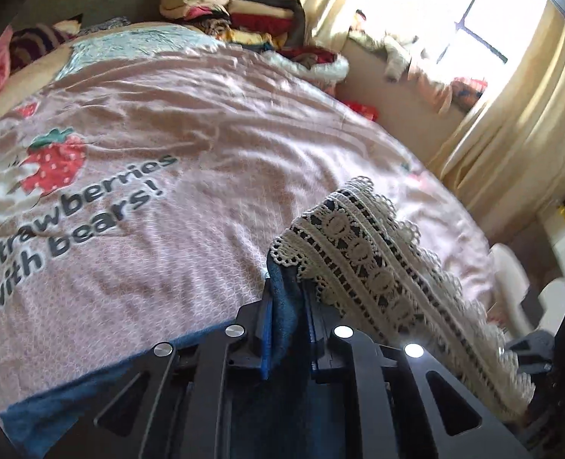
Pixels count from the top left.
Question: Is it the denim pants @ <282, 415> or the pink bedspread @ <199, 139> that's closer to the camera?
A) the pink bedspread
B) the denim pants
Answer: B

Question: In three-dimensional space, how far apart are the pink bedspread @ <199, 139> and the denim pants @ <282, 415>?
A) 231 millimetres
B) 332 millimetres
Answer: A

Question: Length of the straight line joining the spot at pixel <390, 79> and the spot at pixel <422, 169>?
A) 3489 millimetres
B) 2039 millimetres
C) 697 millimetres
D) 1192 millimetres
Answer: D

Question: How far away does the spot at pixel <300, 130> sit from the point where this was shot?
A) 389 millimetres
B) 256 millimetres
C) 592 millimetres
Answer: B

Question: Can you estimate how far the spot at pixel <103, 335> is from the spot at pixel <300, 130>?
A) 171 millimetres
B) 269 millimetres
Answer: B

